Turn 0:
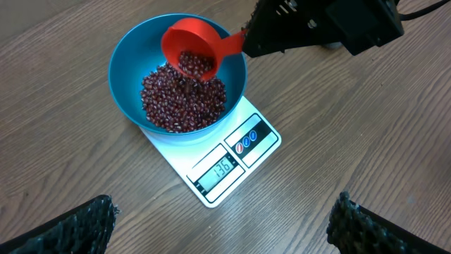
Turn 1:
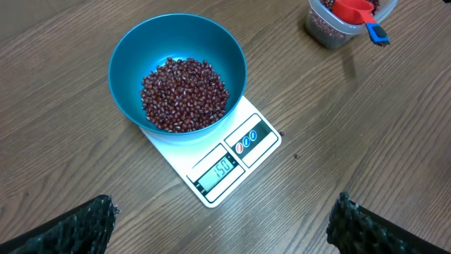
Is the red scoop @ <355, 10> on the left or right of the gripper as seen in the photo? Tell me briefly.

That's right.

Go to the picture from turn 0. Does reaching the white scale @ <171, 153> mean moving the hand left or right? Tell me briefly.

The white scale @ <171, 153>? left.

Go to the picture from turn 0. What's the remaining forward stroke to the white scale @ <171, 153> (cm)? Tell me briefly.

The white scale @ <171, 153>: 20.3 cm.

